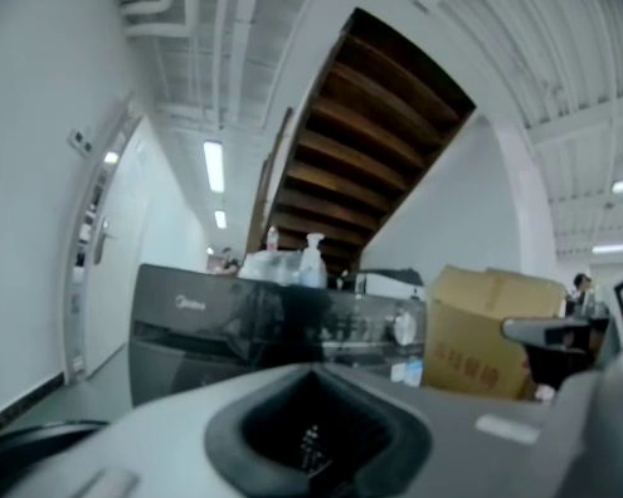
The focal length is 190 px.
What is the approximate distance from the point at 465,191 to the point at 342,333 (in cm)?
174.4

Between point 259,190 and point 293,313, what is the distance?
2036mm

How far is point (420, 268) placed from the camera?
1638 millimetres

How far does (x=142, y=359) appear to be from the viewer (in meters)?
0.201

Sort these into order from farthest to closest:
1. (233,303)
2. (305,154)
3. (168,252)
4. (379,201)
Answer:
1. (168,252)
2. (379,201)
3. (305,154)
4. (233,303)

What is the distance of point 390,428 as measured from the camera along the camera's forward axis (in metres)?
0.046

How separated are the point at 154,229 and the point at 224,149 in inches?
50.68

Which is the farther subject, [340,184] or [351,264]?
[351,264]

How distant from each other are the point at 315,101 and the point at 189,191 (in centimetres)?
261.0

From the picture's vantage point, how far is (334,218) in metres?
1.920

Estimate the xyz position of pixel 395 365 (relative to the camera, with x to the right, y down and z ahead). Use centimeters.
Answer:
(17.2, 23.1, 31.9)

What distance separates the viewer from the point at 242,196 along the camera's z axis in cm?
323.1

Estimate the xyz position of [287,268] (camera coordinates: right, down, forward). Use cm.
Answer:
(-15.5, 12.5, 121.1)

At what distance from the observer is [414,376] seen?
33.4cm

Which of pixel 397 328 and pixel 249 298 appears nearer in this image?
pixel 249 298

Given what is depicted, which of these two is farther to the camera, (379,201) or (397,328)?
(379,201)

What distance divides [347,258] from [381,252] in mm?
470

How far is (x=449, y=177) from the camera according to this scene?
1.481 meters

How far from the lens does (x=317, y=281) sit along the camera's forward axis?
1.835 feet

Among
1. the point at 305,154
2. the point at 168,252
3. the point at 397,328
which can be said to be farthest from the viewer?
the point at 168,252

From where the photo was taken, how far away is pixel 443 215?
1.506 metres

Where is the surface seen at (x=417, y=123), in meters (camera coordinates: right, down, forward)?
(0.849, -1.040, 1.310)

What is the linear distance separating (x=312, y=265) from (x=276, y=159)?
164.6cm
